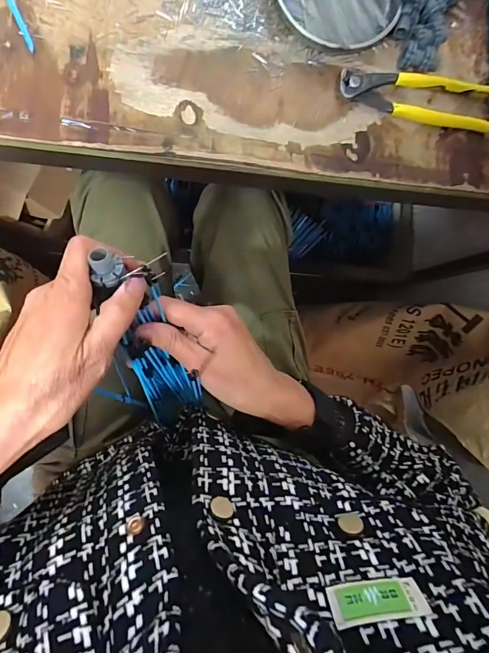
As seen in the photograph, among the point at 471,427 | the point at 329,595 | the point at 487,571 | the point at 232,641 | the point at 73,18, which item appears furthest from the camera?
the point at 471,427

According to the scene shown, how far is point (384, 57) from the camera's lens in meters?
0.39

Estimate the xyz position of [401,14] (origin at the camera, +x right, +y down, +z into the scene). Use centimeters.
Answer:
(15.4, -30.9, 37.6)

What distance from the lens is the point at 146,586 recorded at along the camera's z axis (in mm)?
192

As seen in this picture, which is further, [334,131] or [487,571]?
[334,131]

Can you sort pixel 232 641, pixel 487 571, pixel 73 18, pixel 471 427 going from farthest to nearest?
1. pixel 471 427
2. pixel 73 18
3. pixel 487 571
4. pixel 232 641

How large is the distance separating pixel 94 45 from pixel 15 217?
1.810 ft

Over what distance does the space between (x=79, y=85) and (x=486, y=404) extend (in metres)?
0.72

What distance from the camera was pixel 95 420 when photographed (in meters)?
0.44

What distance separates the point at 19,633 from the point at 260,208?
40.7 cm

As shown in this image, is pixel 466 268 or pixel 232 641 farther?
pixel 466 268

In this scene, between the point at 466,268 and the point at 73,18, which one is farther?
the point at 466,268

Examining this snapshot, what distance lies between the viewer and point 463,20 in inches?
16.15

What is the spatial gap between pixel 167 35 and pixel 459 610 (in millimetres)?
486

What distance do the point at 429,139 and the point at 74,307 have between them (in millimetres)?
391

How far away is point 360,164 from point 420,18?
0.16 meters

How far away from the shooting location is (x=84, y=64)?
334mm

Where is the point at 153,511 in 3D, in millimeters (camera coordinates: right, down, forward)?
(-56, 114, 230)

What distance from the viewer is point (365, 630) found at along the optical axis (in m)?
0.20

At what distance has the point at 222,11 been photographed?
360 millimetres

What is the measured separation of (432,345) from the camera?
898mm

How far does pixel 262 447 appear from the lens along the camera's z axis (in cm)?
32.5

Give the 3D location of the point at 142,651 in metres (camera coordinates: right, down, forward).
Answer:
(-0.044, 0.139, 0.161)
